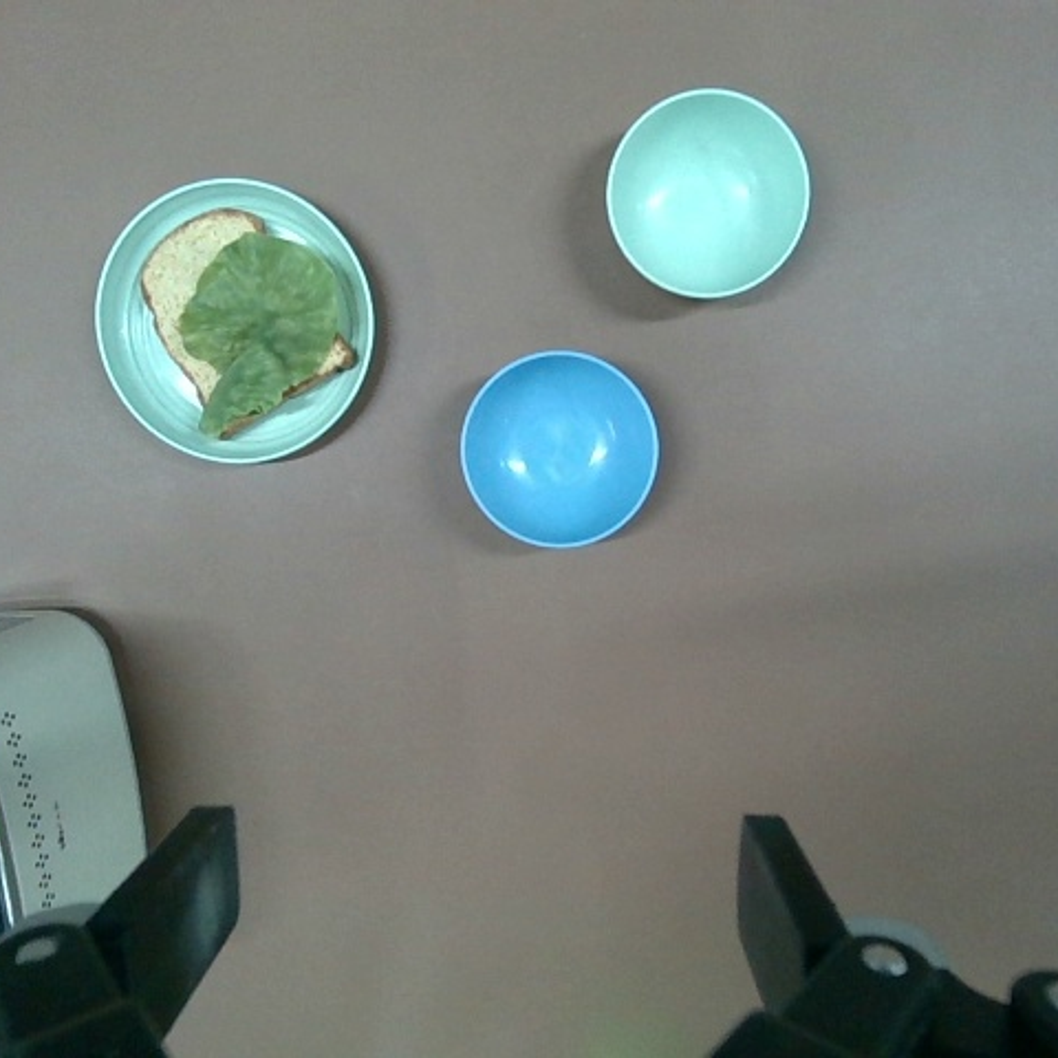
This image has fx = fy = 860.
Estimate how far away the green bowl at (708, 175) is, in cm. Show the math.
True size ≈ 13.5 cm
Edge pixels: (635, 267), (781, 120)
Apparent size = sqrt((781 - 635)^2 + (267 - 120)^2) = 207 px
Depth = focal length * true size / apparent size = 860 * 13.5 / 207 = 56.1 cm
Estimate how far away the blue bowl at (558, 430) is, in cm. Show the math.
True size ≈ 13.6 cm
Edge pixels: (559, 351), (559, 547)
Apparent size = 547 - 351 = 196 px
Depth = focal length * true size / apparent size = 860 * 13.6 / 196 = 59.7 cm
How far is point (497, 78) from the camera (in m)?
0.61
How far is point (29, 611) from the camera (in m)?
0.64
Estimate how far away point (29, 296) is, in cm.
62.4
